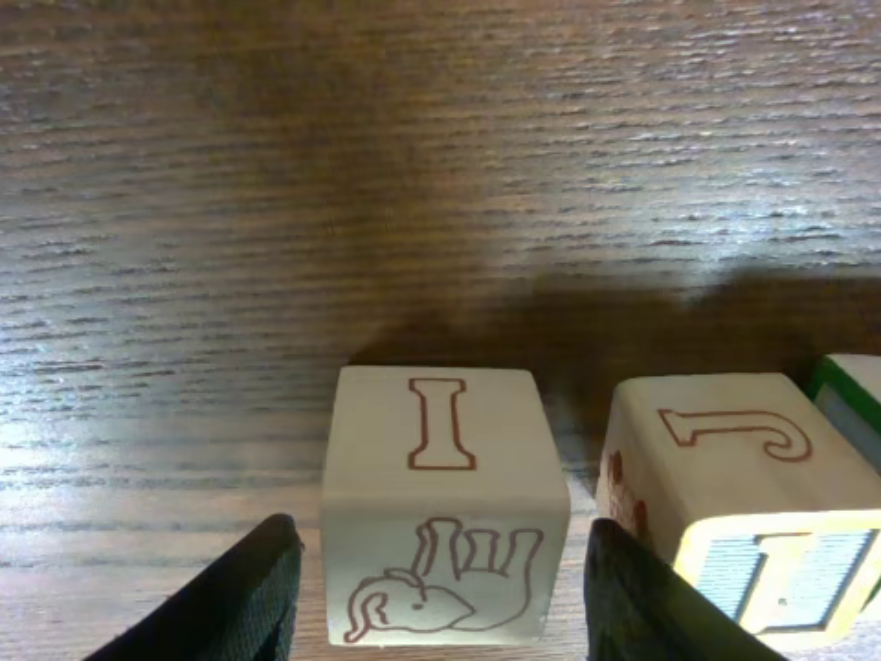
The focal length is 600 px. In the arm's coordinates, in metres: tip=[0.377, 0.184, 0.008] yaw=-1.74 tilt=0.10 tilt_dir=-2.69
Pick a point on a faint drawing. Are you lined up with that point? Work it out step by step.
Faint drawing: at (463, 593)
Spot straight below the gripper: (437, 547)
Gap right in the image ≈ 0.003 m
Gap up in the image ≈ 0.009 m, ignoring height (the point only appears below the landing spot because of the viewpoint)
Image right, in the arm's axes = (cos(yaw), sin(yaw)) = (cos(-1.74), sin(-1.74)) = (-0.168, -0.986)
Image up, in the arm's axes = (-sin(yaw), cos(yaw)) = (0.986, -0.168)
Move = gap right * image right + gap up * image up = 0.003 * (-0.168, -0.986) + 0.009 * (0.986, -0.168) = (0.008, -0.004) m
Goal = tip + move = (0.377, 0.184) + (0.008, -0.004) = (0.385, 0.180) m
Length of the move = sqrt(0.008^2 + (-0.004)^2) = 0.009 m
Lined up (within 0.02 m)? 0.009 < 0.02, so yes
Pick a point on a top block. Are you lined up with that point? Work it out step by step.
Top block: at (446, 498)
Spot straight below the gripper: (437, 547)
Gap right in the image ≈ 0.000 m
Gap up in the image ≈ 0.023 m
Image right, in the arm's axes = (cos(yaw), sin(yaw)) = (cos(-1.74), sin(-1.74)) = (-0.168, -0.986)
Image up, in the arm's axes = (-sin(yaw), cos(yaw)) = (0.986, -0.168)
Move = gap right * image right + gap up * image up = 0.000 * (-0.168, -0.986) + 0.023 * (0.986, -0.168) = (0.023, -0.004) m
Goal = tip + move = (0.377, 0.184) + (0.023, -0.004) = (0.400, 0.180) m
Length of the move = sqrt(0.023^2 + (-0.004)^2) = 0.023 m
Lined up (within 0.02 m)? 0.023 >= 0.02, so no
